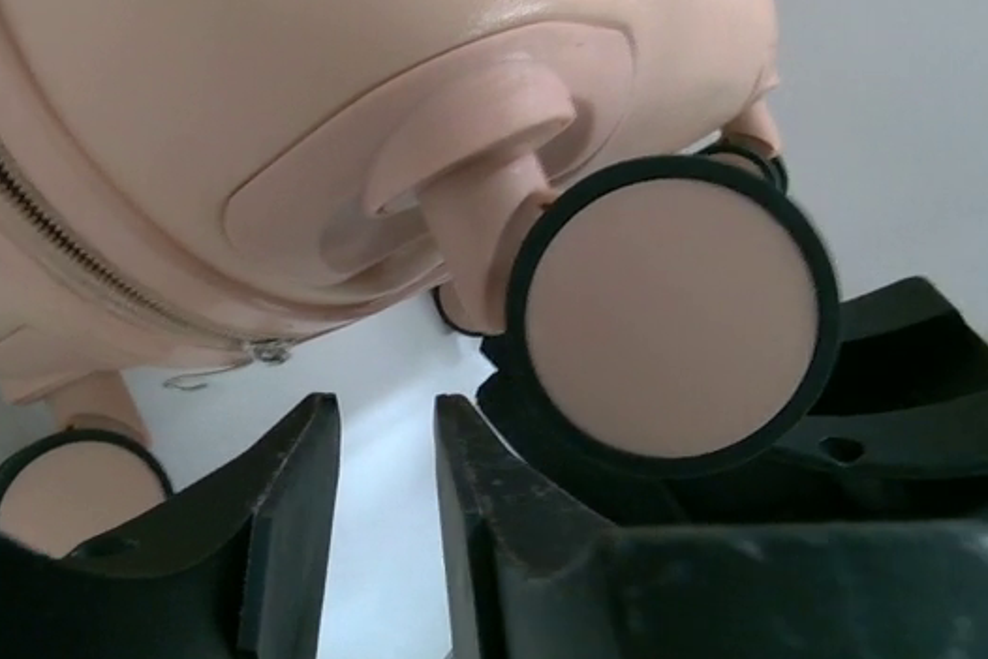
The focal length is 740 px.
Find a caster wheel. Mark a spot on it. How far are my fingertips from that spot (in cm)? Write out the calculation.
Where the fingertips would meet: pixel (384, 406), depth ≈ 14.9 cm
Caster wheel: pixel (671, 318), depth ≈ 12.2 cm
Ahead = object depth - fingertip depth = 12.2 - 14.9 = -2.7 cm
Right of the fingertips ≈ 4.9 cm
Down from the fingertips ≈ -1.8 cm
Straight-line distance = sqrt(ahead^2 + right^2 + down^2) = sqrt((-2.7)^2 + 4.9^2 + (-1.8)^2) = 5.9 cm
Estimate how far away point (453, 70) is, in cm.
12.7
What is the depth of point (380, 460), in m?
0.397
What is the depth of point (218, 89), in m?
0.132
